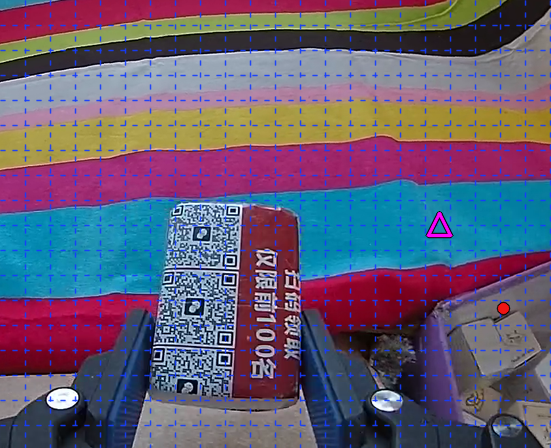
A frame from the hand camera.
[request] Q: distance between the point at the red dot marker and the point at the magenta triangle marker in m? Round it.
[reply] Somewhere around 0.08 m.
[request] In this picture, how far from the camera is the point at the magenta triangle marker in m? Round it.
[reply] 0.25 m, roughly.
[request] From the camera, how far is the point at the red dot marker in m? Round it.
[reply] It's about 0.26 m away.
